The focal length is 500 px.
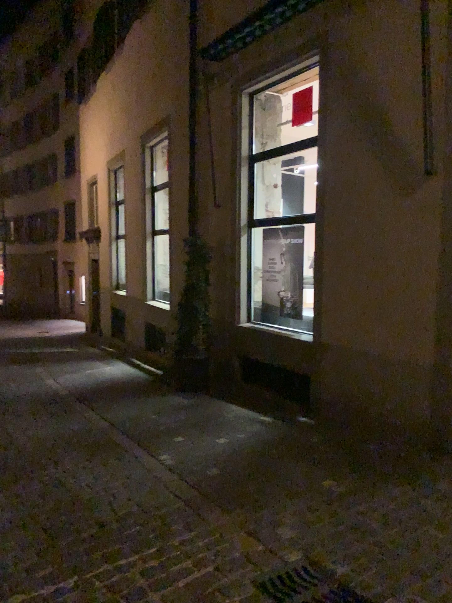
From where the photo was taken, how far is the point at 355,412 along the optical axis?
4.88m

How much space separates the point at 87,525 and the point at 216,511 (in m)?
0.86

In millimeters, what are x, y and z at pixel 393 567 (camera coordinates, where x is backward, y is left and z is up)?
(-2693, -904, -1466)

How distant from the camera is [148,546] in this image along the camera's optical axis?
300cm

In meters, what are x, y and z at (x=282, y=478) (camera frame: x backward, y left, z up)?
(-3.91, -0.45, -1.43)

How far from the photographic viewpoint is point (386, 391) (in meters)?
4.56

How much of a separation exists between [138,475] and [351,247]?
2836 mm

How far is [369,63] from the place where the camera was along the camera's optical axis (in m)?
4.64

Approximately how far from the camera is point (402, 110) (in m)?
4.34

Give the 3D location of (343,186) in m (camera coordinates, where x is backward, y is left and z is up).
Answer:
(-4.91, -1.16, 1.06)

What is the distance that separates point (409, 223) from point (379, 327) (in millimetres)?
986

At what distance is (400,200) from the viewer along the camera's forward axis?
4375 mm

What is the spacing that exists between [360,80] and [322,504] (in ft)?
12.3

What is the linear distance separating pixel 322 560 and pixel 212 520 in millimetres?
810

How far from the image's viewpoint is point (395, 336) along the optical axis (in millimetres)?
4477

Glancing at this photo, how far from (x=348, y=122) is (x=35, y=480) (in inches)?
166

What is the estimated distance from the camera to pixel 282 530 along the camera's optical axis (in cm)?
313

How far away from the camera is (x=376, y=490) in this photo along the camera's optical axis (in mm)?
3605
